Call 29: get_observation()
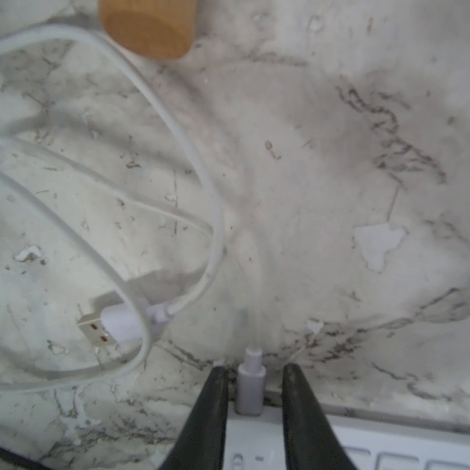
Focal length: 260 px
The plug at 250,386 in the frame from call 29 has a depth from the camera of 9 cm.
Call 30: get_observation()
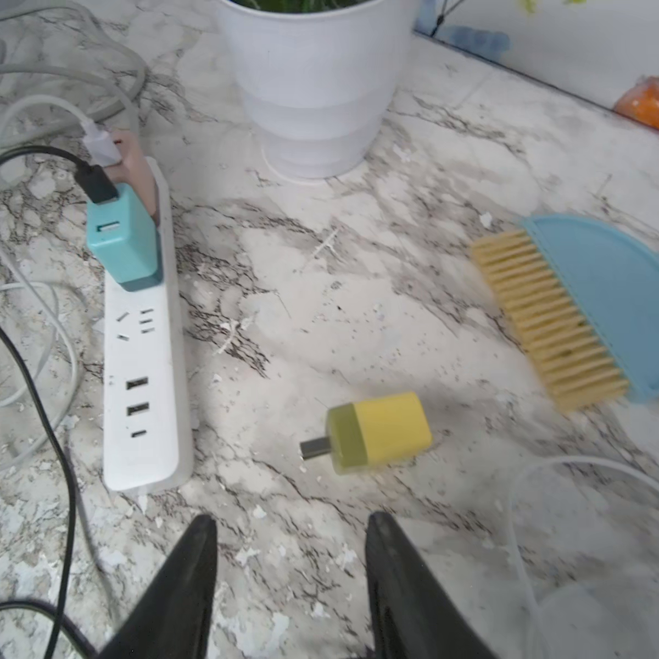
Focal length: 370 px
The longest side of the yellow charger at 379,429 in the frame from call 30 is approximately 6 cm.
